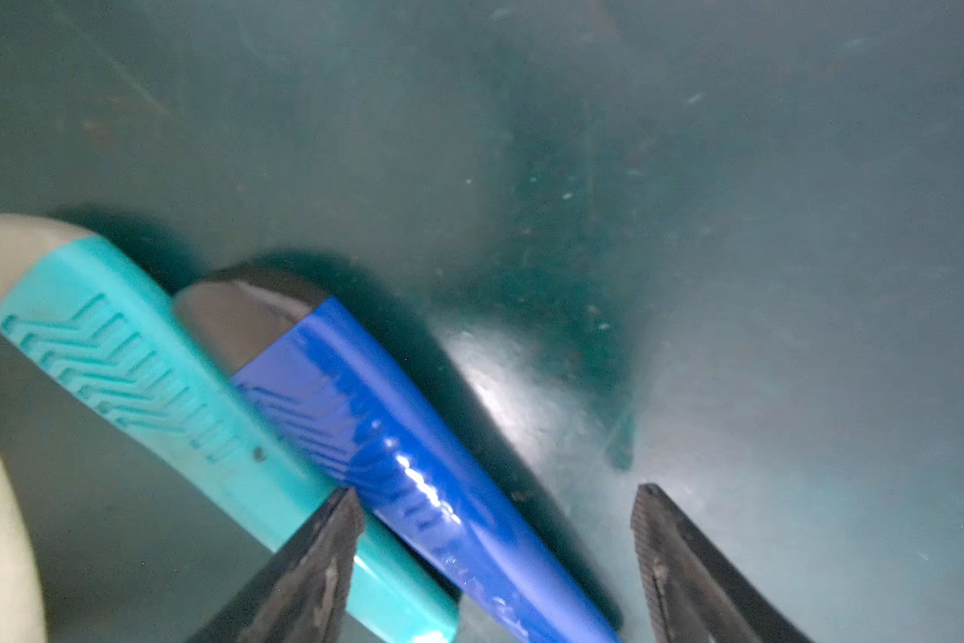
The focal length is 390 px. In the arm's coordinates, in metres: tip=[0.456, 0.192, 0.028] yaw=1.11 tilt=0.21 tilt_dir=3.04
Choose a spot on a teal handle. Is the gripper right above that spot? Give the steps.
Teal handle: pixel (86, 314)
Where the gripper would land: (500, 512)
Offset right in the picture ~ -0.090 m
Offset up in the picture ~ 0.048 m
Picture right, in the arm's axes = (cos(yaw), sin(yaw)) = (cos(1.11), sin(1.11)) = (0.445, 0.896)
Picture up, in the arm's axes = (-sin(yaw), cos(yaw)) = (-0.896, 0.445)
Move = offset right * picture right + offset up * picture up = -0.090 * (0.445, 0.896) + 0.048 * (-0.896, 0.445) = (-0.083, -0.059) m
Goal = tip + move = (0.456, 0.192) + (-0.083, -0.059) = (0.373, 0.133) m
Length of the move = sqrt((-0.083)**2 + (-0.059)**2) = 0.102 m
Lined up (within 0.02 m)? 0.102 >= 0.02, so no
